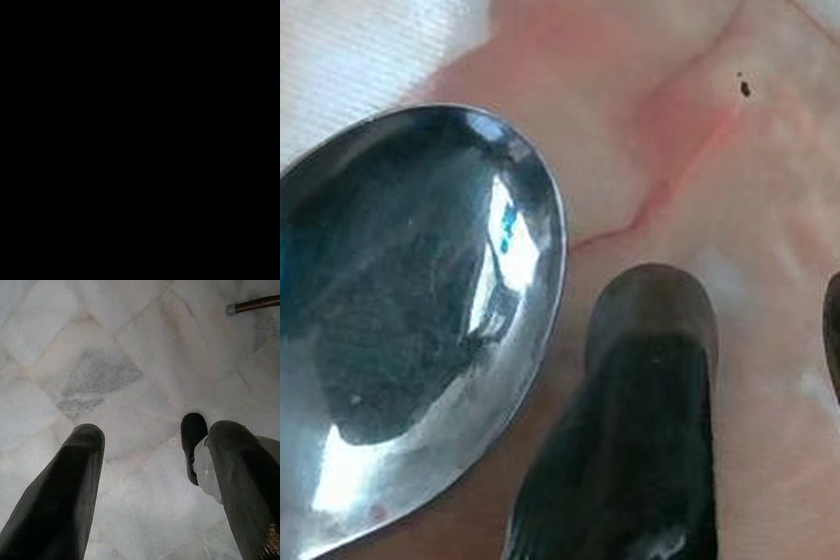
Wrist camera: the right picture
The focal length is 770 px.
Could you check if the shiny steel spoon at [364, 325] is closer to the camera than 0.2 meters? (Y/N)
Y.

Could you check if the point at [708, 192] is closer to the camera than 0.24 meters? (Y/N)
Y.

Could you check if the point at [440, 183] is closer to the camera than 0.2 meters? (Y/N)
Y.

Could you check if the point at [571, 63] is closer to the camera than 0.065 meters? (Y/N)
N.

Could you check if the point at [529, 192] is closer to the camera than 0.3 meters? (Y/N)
Y.

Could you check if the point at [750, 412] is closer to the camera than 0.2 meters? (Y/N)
Y.

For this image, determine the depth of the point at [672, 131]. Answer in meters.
0.139 meters.

